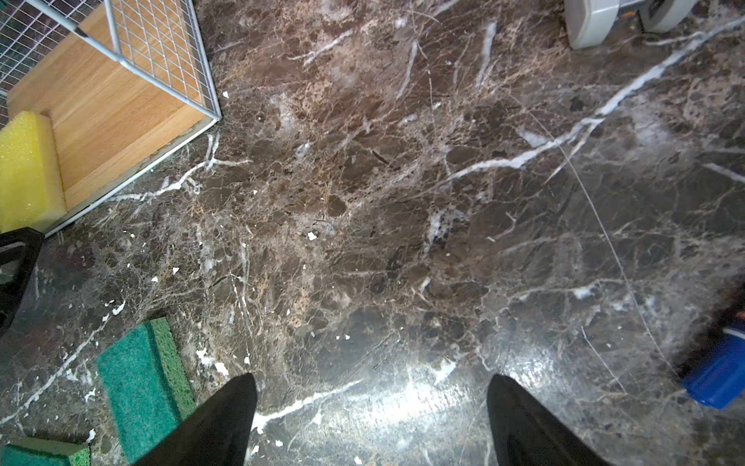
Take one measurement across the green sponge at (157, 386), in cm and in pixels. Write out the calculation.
Actual span: about 7.5 cm
Endpoints: (109, 402), (186, 377)
Apparent span = sqrt((186 - 109)^2 + (402 - 377)^2) = 81 px
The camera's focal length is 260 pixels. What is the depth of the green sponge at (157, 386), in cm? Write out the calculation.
Depth = focal length * actual span / apparent span = 260 * 7.5 / 81 = 24.1 cm
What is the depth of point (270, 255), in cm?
22.6
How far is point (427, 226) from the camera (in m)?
0.189
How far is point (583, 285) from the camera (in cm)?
16.0
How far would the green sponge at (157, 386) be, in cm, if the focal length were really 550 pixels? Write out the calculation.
Depth = focal length * actual span / apparent span = 550 * 7.5 / 81 = 50.9 cm
